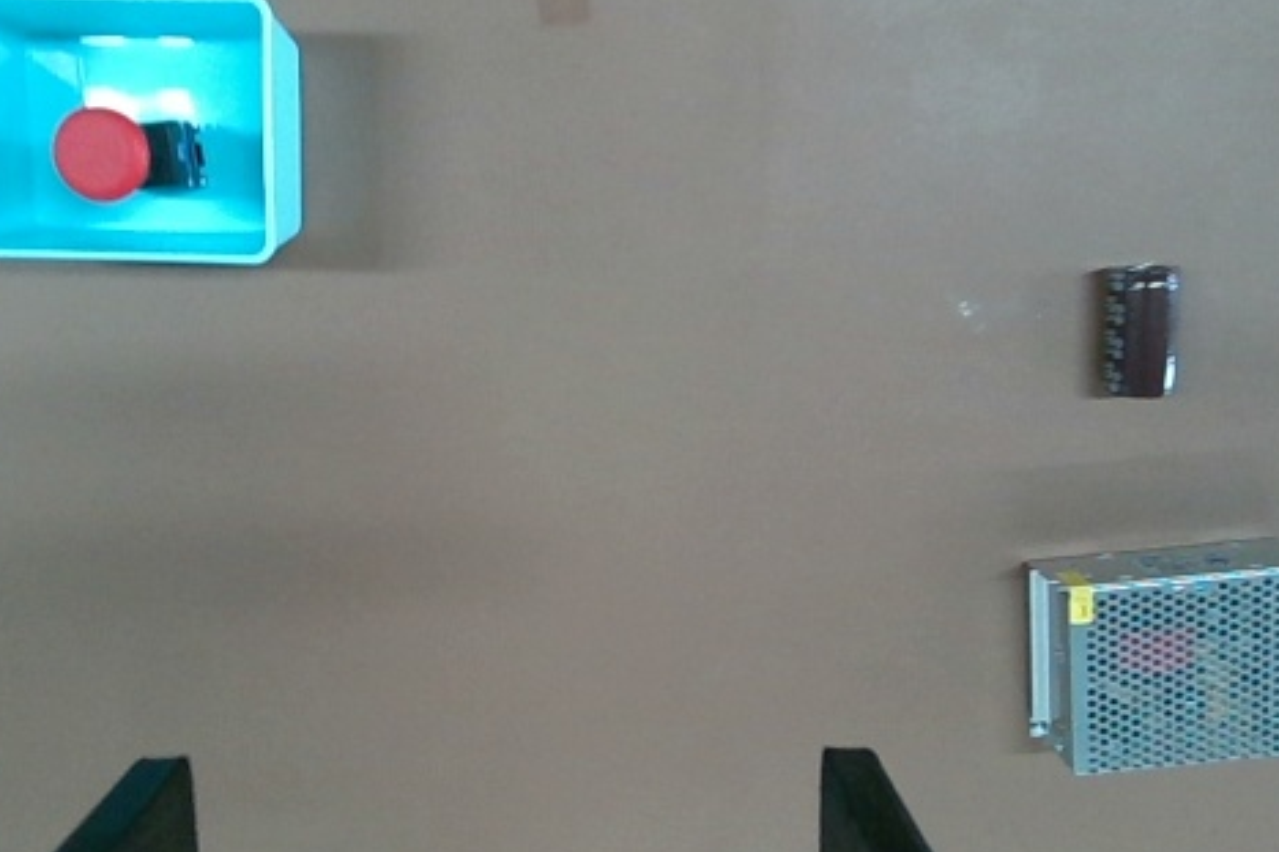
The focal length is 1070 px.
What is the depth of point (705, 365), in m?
0.523
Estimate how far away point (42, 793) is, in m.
0.560
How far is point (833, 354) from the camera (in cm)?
52.2
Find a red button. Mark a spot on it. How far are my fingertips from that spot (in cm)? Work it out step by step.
Where the fingertips would meet: at (514, 777), depth ≈ 16.4 cm
Red button: at (99, 143), depth ≈ 42.5 cm
Ahead = object depth − fingertip depth = 42.5 − 16.4 = 26.1 cm
Right of the fingertips ≈ -18.3 cm
Down from the fingertips ≈ -15.6 cm
Total distance = √(ahead² + right² + down²) = √(26.1² + (-18.3)² + (-15.6)²) = 35.5 cm
